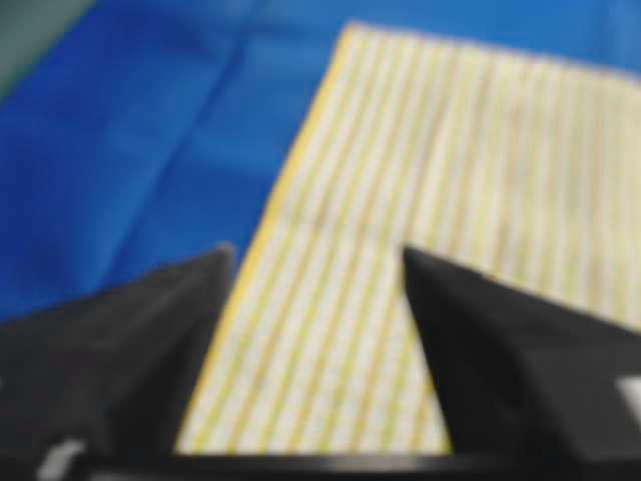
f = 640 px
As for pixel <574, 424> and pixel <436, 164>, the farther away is pixel <436, 164>.
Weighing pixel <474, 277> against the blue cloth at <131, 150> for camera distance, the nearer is pixel <474, 277>.
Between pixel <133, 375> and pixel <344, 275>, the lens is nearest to pixel <133, 375>.
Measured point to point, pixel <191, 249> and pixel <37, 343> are 26.7 cm apart.
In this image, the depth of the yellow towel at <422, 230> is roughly 37.2 cm.
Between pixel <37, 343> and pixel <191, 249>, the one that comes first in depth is pixel <37, 343>.
